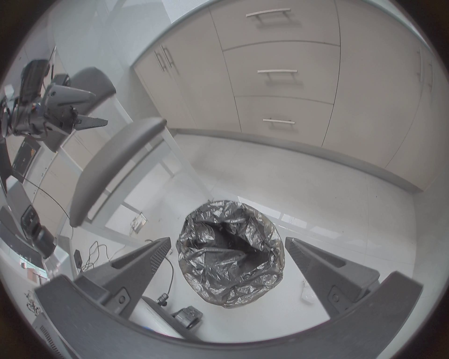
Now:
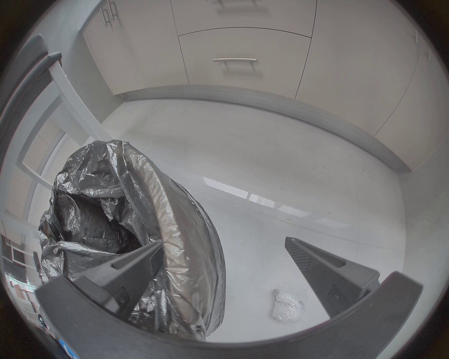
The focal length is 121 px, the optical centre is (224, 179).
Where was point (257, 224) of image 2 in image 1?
[294, 237]
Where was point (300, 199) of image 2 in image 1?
[322, 222]
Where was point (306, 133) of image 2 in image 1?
[330, 171]
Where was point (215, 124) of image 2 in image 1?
[263, 165]
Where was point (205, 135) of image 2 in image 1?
[257, 175]
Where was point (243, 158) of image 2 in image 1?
[285, 193]
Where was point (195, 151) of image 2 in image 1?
[252, 187]
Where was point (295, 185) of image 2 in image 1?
[319, 212]
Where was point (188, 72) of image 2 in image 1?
[241, 124]
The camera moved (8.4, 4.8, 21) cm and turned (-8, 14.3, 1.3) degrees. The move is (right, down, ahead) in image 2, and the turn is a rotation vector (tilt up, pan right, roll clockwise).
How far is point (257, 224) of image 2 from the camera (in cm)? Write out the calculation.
Same point in image 1: (294, 237)
Lens distortion: too large to triangulate
Depth ≈ 28.4 cm
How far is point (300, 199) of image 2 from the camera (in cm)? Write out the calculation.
Same point in image 1: (322, 222)
Lens distortion: too large to triangulate
Depth ≈ 30.0 cm
